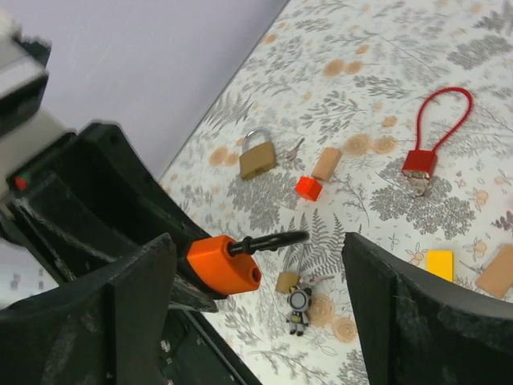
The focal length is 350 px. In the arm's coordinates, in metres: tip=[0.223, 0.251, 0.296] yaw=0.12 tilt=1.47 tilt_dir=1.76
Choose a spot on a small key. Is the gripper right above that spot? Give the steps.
Small key: pixel (291, 154)
Spot straight below the gripper: (418, 343)
Gap right in the picture ~ -0.127 m
Gap up in the picture ~ 0.302 m
Picture right, in the arm's axes = (cos(yaw), sin(yaw)) = (cos(0.12), sin(0.12)) = (0.993, 0.120)
Picture up, in the arm's axes = (-sin(yaw), cos(yaw)) = (-0.120, 0.993)
Move = gap right * picture right + gap up * picture up = -0.127 * (0.993, 0.120) + 0.302 * (-0.120, 0.993) = (-0.162, 0.285) m
New position = tip + move = (0.223, 0.251) + (-0.162, 0.285) = (0.061, 0.536) m
Distance to move = sqrt((-0.162)**2 + 0.285**2) = 0.328 m
Lined up (within 0.02 m)? 0.328 >= 0.02, so no
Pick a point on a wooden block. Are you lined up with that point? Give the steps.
Wooden block: pixel (506, 268)
Spot straight below the gripper: (418, 343)
Gap right in the picture ~ 0.096 m
Gap up in the picture ~ 0.056 m
Picture right, in the arm's axes = (cos(yaw), sin(yaw)) = (cos(0.12), sin(0.12)) = (0.993, 0.120)
Picture up, in the arm's axes = (-sin(yaw), cos(yaw)) = (-0.120, 0.993)
Move = gap right * picture right + gap up * picture up = 0.096 * (0.993, 0.120) + 0.056 * (-0.120, 0.993) = (0.089, 0.067) m
New position = tip + move = (0.223, 0.251) + (0.089, 0.067) = (0.312, 0.318) m
Distance to move = sqrt(0.089**2 + 0.067**2) = 0.111 m
Lined up (within 0.02 m)? 0.111 >= 0.02, so no
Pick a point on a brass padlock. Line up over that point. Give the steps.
Brass padlock: pixel (258, 156)
Spot straight below the gripper: (418, 343)
Gap right in the picture ~ -0.180 m
Gap up in the picture ~ 0.310 m
Picture right, in the arm's axes = (cos(yaw), sin(yaw)) = (cos(0.12), sin(0.12)) = (0.993, 0.120)
Picture up, in the arm's axes = (-sin(yaw), cos(yaw)) = (-0.120, 0.993)
Move = gap right * picture right + gap up * picture up = -0.180 * (0.993, 0.120) + 0.310 * (-0.120, 0.993) = (-0.216, 0.286) m
New position = tip + move = (0.223, 0.251) + (-0.216, 0.286) = (0.007, 0.537) m
Distance to move = sqrt((-0.216)**2 + 0.286**2) = 0.358 m
Lined up to begin with (within 0.02 m)? 0.358 >= 0.02, so no
